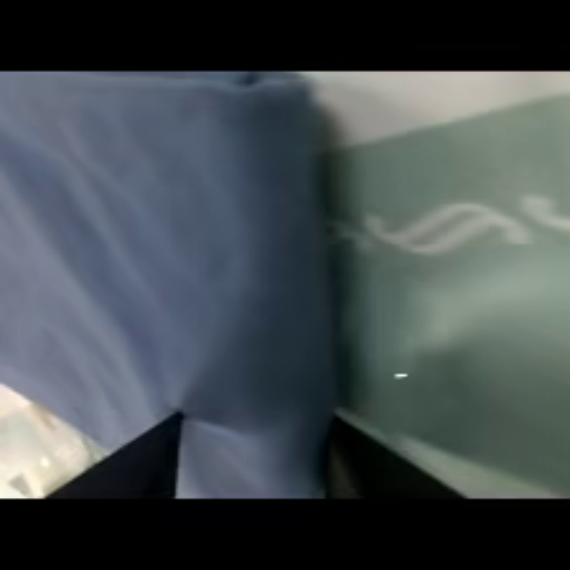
The point at (169, 444) and the point at (390, 477): which of them is farther from the lens?
a: the point at (390, 477)
b: the point at (169, 444)
b: the point at (169, 444)
Does the point at (115, 469) lie beyond 0.3 meters of the camera?
a: No
b: Yes
a: No
